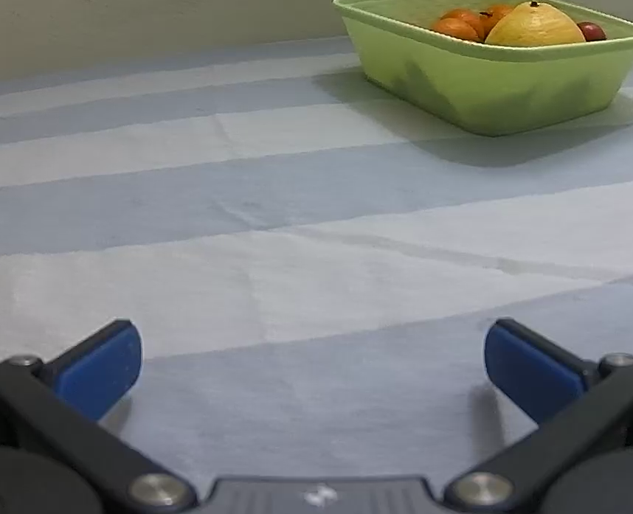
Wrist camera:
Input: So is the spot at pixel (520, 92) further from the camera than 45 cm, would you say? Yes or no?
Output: No
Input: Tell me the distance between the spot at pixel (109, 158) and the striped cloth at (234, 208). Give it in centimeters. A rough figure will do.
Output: 9 cm
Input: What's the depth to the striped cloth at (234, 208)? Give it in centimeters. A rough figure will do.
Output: 23 cm
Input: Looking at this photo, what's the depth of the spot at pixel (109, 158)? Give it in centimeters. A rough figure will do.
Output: 27 cm
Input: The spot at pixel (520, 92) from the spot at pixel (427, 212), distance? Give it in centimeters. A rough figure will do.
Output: 9 cm
